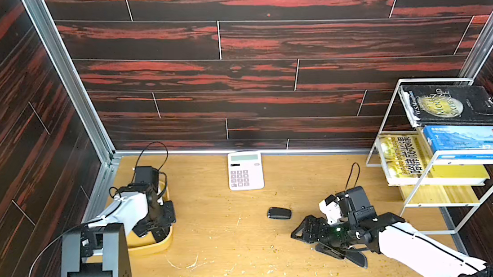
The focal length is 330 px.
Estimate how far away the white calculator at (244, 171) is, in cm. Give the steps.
Actual span ≈ 11.7 cm
Endpoints: (228, 171), (261, 171)
Apparent span = 261 − 228 = 33 px
Depth = focal length × actual span / apparent span = 330 × 11.7 / 33 = 117.0 cm
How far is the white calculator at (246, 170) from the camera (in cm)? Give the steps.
Actual span ≈ 14.0 cm
Endpoints: (246, 151), (246, 189)
Apparent span = 189 − 151 = 38 px
Depth = focal length × actual span / apparent span = 330 × 14.0 / 38 = 121.6 cm
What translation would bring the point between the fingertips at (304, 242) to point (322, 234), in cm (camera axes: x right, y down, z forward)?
3.0, -3.6, -9.6
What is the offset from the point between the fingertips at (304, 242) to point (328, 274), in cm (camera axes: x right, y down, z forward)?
7.6, 9.7, 4.2
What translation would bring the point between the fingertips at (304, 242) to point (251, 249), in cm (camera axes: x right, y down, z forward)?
-14.0, 3.9, 10.1
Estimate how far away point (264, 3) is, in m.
0.832
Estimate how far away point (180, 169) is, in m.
1.200
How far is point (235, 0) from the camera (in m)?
0.828
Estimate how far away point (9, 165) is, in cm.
74.0
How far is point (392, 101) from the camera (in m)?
0.970
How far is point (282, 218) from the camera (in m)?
1.053
